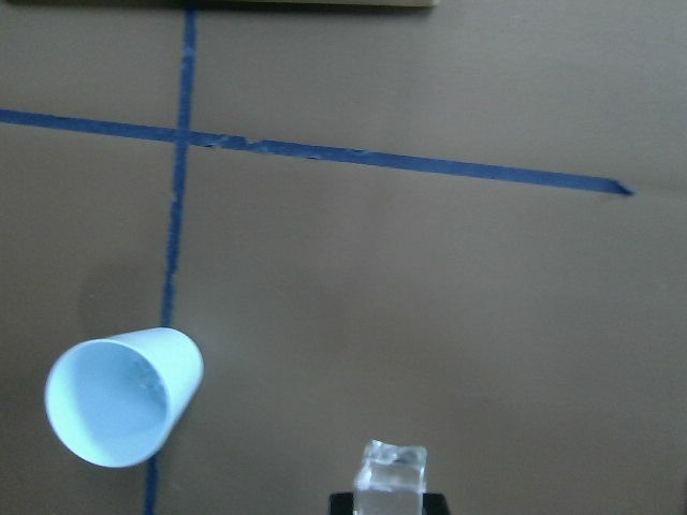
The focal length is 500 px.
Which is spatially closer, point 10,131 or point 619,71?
point 619,71

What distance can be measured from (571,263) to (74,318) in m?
0.37

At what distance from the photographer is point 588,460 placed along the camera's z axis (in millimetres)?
355

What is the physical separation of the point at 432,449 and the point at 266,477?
126 millimetres

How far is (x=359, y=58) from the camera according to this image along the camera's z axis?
1.145 ft

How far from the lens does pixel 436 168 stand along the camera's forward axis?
1.148 ft

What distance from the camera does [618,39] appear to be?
0.34 m

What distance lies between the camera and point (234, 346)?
0.37 m

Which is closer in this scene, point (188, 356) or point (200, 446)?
point (188, 356)

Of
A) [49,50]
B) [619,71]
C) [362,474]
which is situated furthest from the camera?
[49,50]

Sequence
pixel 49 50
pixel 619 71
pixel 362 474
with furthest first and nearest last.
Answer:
pixel 49 50 → pixel 619 71 → pixel 362 474

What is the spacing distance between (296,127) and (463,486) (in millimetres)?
288

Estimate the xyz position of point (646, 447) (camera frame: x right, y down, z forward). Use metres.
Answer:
(0.214, 0.137, 0.351)

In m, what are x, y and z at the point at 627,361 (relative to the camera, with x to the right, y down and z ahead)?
(0.199, 0.074, 0.348)

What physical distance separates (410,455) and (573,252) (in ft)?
0.78

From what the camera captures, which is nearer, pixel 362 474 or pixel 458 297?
pixel 362 474

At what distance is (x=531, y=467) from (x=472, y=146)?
0.23 m

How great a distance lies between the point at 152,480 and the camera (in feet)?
1.25

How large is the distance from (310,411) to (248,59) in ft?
0.85

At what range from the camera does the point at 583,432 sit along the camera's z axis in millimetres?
354

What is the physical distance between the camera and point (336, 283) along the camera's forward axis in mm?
361

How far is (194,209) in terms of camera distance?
366 millimetres

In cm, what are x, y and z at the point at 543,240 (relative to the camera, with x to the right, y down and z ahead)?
(13.9, -1.0, 34.7)
